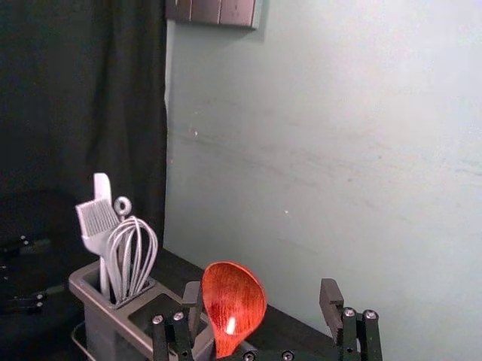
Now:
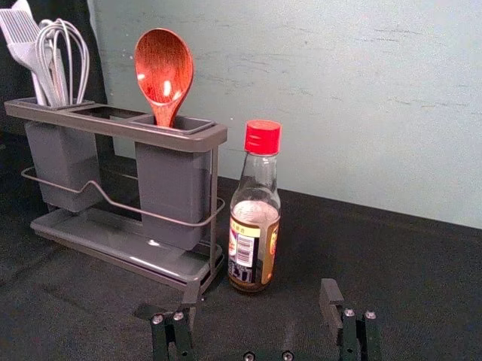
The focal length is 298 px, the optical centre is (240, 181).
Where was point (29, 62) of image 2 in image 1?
[100, 250]
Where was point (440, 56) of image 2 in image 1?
out of view
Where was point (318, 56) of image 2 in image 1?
[391, 173]
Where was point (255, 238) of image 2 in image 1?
out of view
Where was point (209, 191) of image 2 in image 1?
out of view
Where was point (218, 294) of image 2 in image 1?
out of view
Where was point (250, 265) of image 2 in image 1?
out of view
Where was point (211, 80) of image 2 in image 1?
[271, 171]
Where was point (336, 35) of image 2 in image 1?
[415, 156]
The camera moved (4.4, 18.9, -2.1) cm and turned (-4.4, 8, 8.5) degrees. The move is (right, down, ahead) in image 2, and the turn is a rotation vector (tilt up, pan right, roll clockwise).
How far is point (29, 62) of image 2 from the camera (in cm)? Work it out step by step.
Same point in image 1: (100, 250)
Lens distortion: small
With the camera's turn undone = (100, 250) rotated by (4.4, -8, -8.5) degrees = (60, 255)
Shift in y = 255 - 62 = 193 px
Pixels from centre = 255 - 181 = 74 px
Depth = (focal length * move down - pixels from centre * move ahead) / shift = (298 * 18.9 - 74 * (-2.1)) / 193 = (5632.2 - (-155.4)) / 193 = 5787.6 / 193 = 30.0 cm
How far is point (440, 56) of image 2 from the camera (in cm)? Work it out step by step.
Same point in image 1: out of view, so can't triangulate
Depth by eye ≈ 63.3 cm
